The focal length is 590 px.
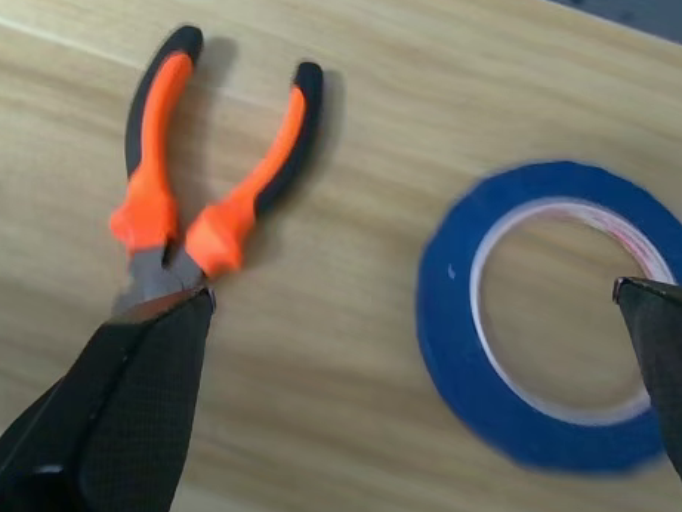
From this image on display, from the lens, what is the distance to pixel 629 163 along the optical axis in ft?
0.797

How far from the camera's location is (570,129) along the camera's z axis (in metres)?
0.245

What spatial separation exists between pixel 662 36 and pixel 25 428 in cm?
29.6

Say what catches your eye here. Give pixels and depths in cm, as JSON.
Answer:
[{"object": "blue tape", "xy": [564, 338], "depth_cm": 21.3}]

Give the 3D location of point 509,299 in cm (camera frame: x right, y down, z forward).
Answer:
(6.3, 1.6, 21.5)

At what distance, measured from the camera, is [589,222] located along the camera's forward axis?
0.229 meters

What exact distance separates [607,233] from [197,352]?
0.187 meters

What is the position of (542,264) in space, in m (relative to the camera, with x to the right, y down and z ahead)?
(0.078, 0.003, 0.222)

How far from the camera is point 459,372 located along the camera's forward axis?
0.198 m

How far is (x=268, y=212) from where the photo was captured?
21.5 centimetres

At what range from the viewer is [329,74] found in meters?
0.239

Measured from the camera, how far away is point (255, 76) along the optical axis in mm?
234

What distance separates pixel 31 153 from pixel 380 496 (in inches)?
6.72

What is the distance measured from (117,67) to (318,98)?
7.9 centimetres

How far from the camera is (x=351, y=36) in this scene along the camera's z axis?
247mm

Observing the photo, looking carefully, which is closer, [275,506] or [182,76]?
[275,506]
